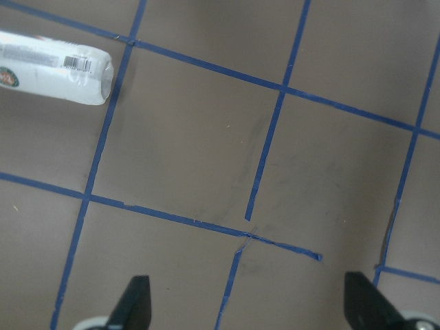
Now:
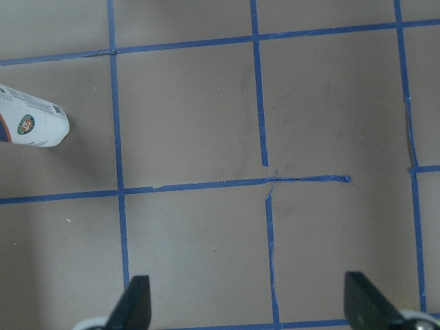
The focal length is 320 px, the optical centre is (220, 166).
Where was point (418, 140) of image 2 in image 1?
[392, 242]
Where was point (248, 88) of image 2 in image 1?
[258, 136]
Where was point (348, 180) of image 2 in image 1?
[319, 259]
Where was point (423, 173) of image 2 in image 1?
[386, 273]
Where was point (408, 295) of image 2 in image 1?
out of view
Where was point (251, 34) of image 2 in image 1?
[280, 83]
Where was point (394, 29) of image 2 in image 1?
[411, 132]
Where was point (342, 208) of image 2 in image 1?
[304, 284]
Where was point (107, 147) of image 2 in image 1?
[88, 143]
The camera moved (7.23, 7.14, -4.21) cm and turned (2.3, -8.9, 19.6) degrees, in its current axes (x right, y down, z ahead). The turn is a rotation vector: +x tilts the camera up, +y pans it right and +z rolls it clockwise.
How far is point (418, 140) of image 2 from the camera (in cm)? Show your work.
Match in image 1: (392, 242)
Lens distortion: small
Without the rotation = (392, 242) rotated by (-2.3, 8.9, -19.6) degrees = (484, 186)
Disparity in x = 484 - 418 = 66 px
Pixels from centre = 484 - 220 = 264 px
Depth = (focal length * move right - pixels from centre * move ahead) / disparity = (320 * 7.23 - 264 * (-4.21)) / 66 = (2313.6 - (-1111.44)) / 66 = 3425.04 / 66 = 51.9 cm
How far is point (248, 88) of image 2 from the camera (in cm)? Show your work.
Match in image 1: (258, 136)
Lens distortion: small
Without the rotation = (258, 136) rotated by (-2.3, 8.9, -19.6) degrees = (298, 128)
Disparity in x = 298 - 248 = 50 px
Pixels from centre = 298 - 220 = 78 px
Depth = (focal length * move right - pixels from centre * move ahead) / disparity = (320 * 7.23 - 78 * (-4.21)) / 50 = (2313.6 - (-328.38)) / 50 = 2641.98 / 50 = 52.8 cm
